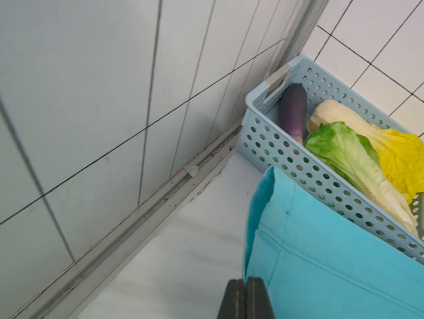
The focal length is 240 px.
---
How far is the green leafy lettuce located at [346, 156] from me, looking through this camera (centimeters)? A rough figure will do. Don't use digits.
twenty-eight centimetres
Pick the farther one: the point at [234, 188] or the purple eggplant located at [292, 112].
the purple eggplant located at [292, 112]
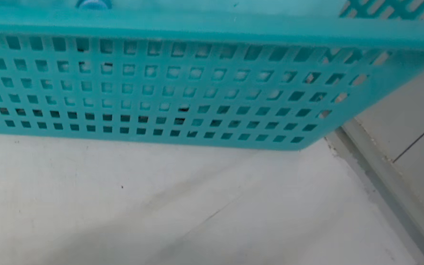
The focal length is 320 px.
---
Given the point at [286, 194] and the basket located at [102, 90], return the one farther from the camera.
the point at [286, 194]
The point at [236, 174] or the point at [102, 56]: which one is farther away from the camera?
the point at [236, 174]
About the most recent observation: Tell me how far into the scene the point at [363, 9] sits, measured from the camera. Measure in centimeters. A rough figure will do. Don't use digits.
twenty-four centimetres
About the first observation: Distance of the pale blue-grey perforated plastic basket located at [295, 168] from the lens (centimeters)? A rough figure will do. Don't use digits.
twenty-nine centimetres
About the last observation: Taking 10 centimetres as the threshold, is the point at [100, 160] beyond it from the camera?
yes
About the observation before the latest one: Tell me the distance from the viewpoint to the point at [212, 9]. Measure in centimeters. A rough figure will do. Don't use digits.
eighteen centimetres
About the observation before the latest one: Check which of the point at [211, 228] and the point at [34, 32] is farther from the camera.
the point at [211, 228]
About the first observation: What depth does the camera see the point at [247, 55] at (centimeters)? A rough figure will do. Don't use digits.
thirty centimetres
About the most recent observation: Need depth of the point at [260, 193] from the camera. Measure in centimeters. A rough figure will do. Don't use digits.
twenty-two centimetres
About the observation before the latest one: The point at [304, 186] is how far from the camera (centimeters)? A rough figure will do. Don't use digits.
thirty centimetres
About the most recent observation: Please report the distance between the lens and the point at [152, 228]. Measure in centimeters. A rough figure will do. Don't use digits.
eighteen centimetres
